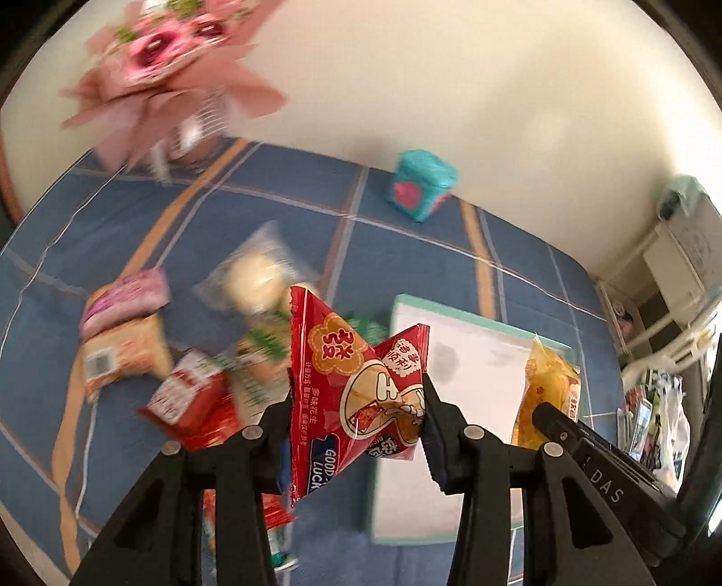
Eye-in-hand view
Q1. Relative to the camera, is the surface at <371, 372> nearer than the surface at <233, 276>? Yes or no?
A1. yes

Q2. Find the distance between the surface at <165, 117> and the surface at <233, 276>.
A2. approximately 22cm

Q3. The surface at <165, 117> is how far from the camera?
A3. approximately 20cm

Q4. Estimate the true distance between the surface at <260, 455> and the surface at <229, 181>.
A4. approximately 39cm

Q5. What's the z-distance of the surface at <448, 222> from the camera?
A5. approximately 43cm

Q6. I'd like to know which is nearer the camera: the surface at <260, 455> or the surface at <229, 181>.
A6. the surface at <260, 455>

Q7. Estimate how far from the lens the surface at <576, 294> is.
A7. approximately 46cm

